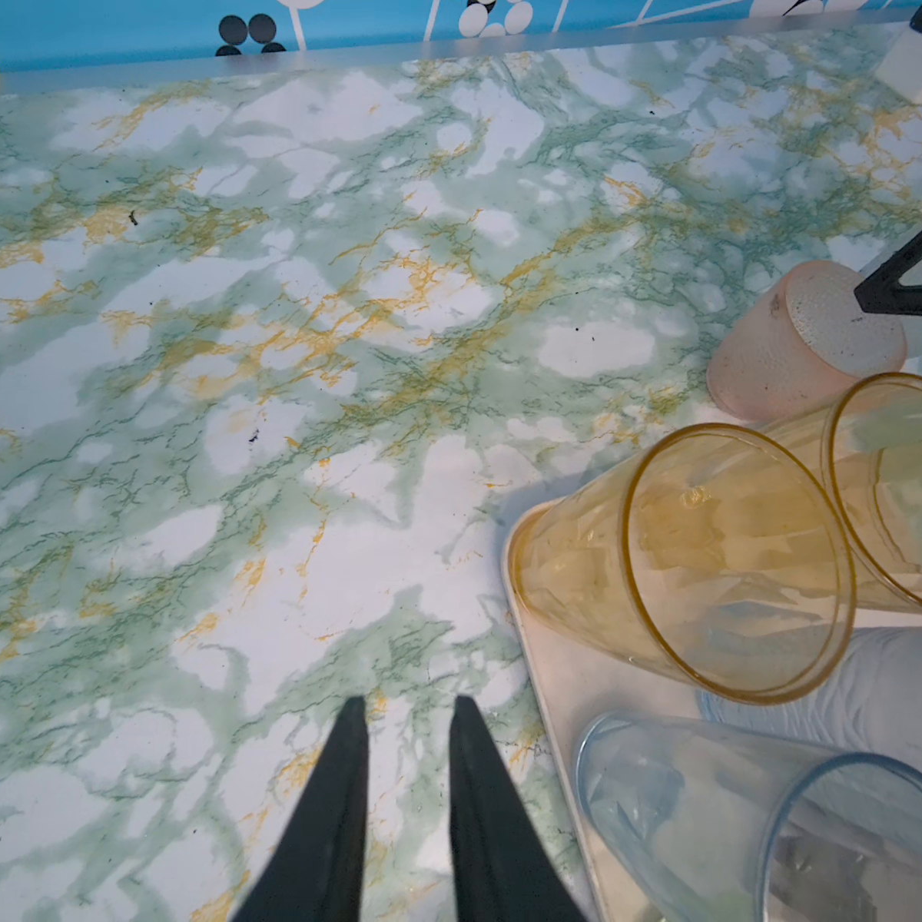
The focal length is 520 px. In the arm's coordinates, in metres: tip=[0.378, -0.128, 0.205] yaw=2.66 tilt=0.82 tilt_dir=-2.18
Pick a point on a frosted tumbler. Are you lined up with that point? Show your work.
Frosted tumbler: at (751, 827)
Where the gripper would land if lowered straight down: (350, 659)
Gap right in the picture ≈ 0.111 m
Gap up in the picture ≈ -0.038 m
Picture right, in the arm's axes = (cos(yaw), sin(yaw)) = (cos(2.66), sin(2.66)) = (-0.886, 0.463)
Picture up, in the arm's axes = (-sin(yaw), cos(yaw)) = (-0.463, -0.886)
Move = gap right × picture right + gap up × picture up = 0.111 × (-0.886, 0.463) + (-0.038) × (-0.463, -0.886) = (-0.081, 0.085) m
Goal = tip + move = (0.378, -0.128) + (-0.081, 0.085) = (0.297, -0.043) m
Distance to move = √((-0.081)² + 0.085²) = 0.117 m
Lined up (within 0.02 m)? 0.117 ≥ 0.02, so no
